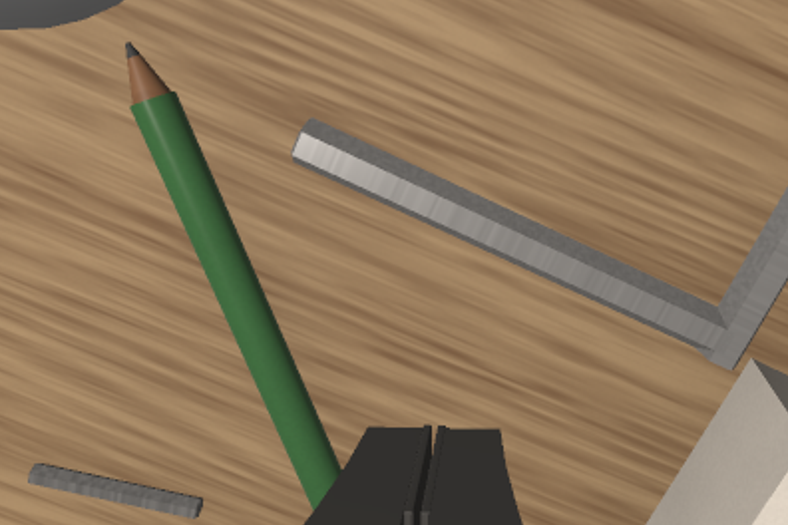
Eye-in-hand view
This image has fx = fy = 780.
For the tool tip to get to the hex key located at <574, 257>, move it 2.0 cm right, 1.8 cm up and 3.3 cm forward.
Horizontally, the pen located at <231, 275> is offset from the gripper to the left.
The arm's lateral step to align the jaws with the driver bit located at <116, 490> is 6.4 cm left.
